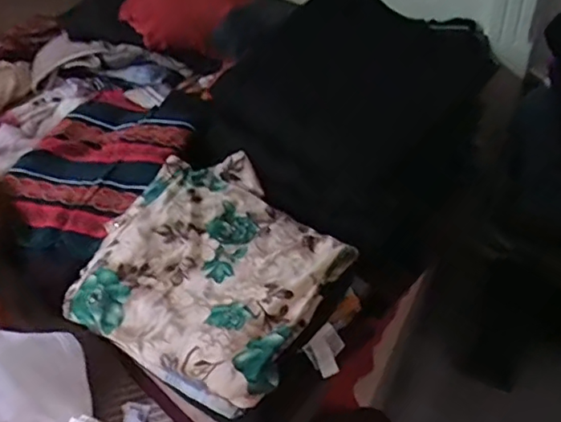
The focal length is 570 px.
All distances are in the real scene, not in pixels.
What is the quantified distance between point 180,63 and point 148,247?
1.449ft

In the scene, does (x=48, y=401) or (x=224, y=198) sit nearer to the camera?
(x=48, y=401)

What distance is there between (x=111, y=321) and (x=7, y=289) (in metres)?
0.219

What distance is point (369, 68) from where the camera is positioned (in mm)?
719

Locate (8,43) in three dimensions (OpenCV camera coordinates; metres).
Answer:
(-0.512, -0.316, 1.073)

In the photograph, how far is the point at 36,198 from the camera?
69.3cm

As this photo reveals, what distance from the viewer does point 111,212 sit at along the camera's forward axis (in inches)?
26.59

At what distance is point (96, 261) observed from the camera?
0.576 meters

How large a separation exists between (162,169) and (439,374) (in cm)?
72.1

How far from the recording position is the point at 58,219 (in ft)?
2.202

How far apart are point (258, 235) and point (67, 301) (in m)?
0.199

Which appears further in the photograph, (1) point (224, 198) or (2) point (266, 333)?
(1) point (224, 198)

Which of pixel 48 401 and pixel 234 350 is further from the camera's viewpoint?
pixel 48 401

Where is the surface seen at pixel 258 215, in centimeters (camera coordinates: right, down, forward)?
(-2.3, 0.5, 59.4)

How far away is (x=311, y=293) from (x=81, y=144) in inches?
16.17

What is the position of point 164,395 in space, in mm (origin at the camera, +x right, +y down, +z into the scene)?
(-116, 183, 562)

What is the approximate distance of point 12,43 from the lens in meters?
1.070

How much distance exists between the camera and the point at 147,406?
573 millimetres

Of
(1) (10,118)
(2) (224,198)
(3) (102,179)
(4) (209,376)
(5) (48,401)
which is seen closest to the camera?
(4) (209,376)

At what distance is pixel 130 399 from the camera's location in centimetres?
58.0

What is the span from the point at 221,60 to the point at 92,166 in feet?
0.948

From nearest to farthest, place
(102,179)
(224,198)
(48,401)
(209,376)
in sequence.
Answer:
(209,376), (48,401), (224,198), (102,179)

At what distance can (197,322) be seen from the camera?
1.626ft
